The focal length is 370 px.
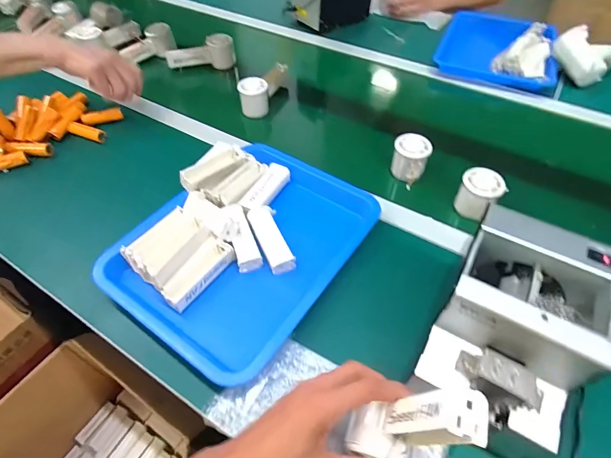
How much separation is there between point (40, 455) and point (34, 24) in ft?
3.721

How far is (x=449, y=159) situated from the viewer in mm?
604

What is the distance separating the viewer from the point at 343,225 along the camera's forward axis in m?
0.537

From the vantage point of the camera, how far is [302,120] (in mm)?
1234

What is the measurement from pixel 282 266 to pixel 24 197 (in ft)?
1.704

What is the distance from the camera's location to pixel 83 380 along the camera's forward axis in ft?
2.730

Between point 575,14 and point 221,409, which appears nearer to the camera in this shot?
point 221,409

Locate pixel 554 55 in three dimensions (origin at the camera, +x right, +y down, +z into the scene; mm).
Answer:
(578, -404, 858)

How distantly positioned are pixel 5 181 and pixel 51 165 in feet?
0.254

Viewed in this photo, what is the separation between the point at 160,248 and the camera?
45.4cm

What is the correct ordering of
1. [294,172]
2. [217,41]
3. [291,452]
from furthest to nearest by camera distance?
[217,41] > [294,172] > [291,452]

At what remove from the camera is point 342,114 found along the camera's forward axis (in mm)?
1188

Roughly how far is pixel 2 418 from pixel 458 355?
0.847m

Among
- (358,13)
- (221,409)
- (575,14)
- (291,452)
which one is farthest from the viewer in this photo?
(575,14)

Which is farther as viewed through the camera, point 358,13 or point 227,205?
point 358,13

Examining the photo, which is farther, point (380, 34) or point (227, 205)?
point (380, 34)

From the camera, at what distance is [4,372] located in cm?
71.0

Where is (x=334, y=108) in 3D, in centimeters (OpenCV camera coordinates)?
(9.1, -38.5, 116.7)

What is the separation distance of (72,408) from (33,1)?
114.4cm

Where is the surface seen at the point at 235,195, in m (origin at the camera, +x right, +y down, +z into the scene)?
(-0.106, -0.051, 0.552)

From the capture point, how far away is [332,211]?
55.4cm

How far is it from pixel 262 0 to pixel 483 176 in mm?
1570

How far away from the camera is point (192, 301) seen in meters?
0.460
